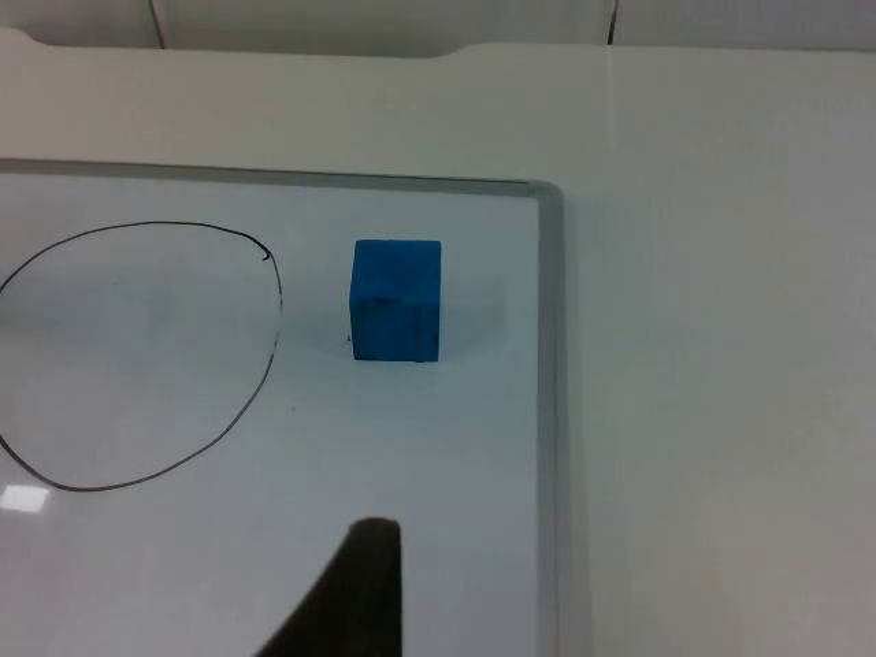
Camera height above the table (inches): 14.3
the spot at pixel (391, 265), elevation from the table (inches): 2.1
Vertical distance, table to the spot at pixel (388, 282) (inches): 2.1
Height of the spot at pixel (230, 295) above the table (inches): 0.0
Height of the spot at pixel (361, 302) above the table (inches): 2.0
